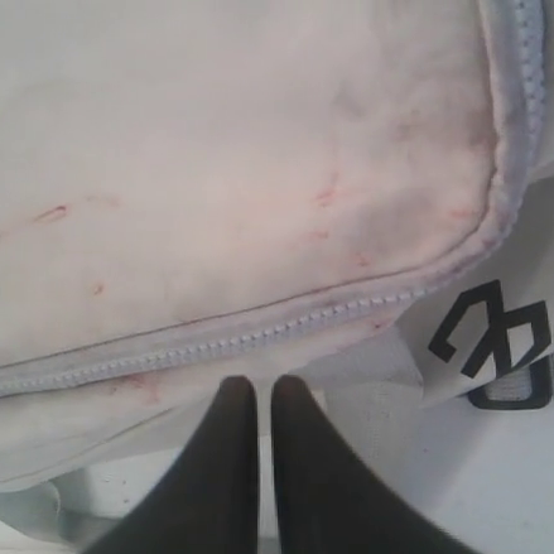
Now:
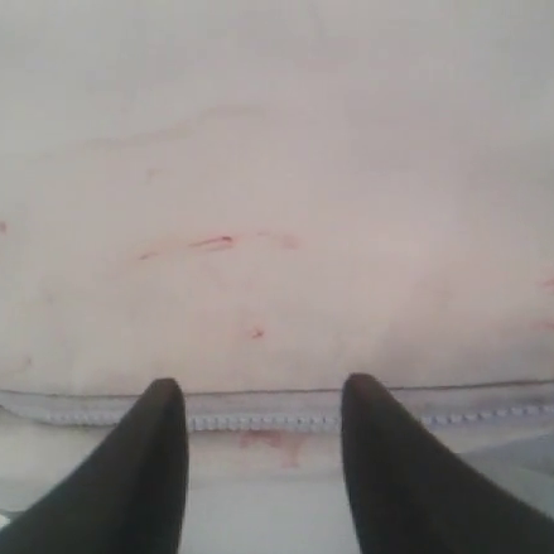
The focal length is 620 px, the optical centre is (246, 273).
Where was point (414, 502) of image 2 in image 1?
on the gripper
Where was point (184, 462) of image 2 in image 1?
on the gripper
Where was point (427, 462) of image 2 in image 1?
on the gripper
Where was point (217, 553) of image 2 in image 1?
hidden
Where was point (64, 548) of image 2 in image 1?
on the gripper
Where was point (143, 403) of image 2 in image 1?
on the gripper
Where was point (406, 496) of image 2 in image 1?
on the gripper
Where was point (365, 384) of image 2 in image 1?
on the gripper
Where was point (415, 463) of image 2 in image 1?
on the gripper
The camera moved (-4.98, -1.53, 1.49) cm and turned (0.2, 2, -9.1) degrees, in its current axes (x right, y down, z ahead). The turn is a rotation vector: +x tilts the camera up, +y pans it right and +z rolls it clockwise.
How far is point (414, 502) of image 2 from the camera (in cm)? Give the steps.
Same point in image 1: it moves with the camera, so can't triangulate
Depth by eye: about 7.5 cm
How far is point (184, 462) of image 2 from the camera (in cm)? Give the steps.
Same point in image 1: it moves with the camera, so can't triangulate
Depth by eye: about 11.8 cm
